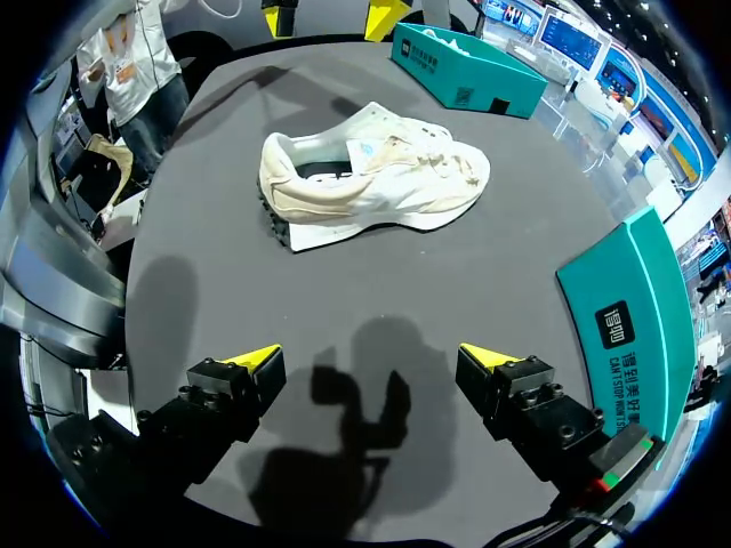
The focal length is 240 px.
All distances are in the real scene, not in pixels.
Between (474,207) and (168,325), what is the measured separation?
43.2cm

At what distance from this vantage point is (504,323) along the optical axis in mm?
243

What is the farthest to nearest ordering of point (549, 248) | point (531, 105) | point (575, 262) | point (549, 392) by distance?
1. point (531, 105)
2. point (549, 248)
3. point (575, 262)
4. point (549, 392)

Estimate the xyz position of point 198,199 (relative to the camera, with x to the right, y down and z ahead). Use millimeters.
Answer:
(-254, -97, 289)

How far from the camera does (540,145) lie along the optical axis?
0.424 metres

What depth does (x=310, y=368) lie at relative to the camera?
0.214 metres

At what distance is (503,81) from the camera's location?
0.364 meters

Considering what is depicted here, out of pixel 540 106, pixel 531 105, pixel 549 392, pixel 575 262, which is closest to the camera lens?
pixel 549 392

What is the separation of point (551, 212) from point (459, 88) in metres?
0.311

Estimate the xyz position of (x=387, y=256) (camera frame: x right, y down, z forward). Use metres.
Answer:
(0.022, -0.009, 0.270)

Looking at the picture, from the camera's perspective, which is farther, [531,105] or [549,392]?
[531,105]

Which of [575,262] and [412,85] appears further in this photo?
[412,85]

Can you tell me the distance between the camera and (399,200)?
0.244 meters

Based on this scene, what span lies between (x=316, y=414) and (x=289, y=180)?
0.721 ft

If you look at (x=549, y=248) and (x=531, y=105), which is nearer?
(x=549, y=248)

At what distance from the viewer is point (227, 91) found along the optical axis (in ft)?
1.452

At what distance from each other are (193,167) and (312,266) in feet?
0.995

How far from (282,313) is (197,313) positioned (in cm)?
10.9

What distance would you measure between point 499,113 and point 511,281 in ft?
1.521

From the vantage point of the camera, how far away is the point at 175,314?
21.9cm

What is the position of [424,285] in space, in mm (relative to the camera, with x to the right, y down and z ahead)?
(61, 24, 258)

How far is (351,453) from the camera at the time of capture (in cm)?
17.9

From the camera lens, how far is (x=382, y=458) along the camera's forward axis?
0.179 meters
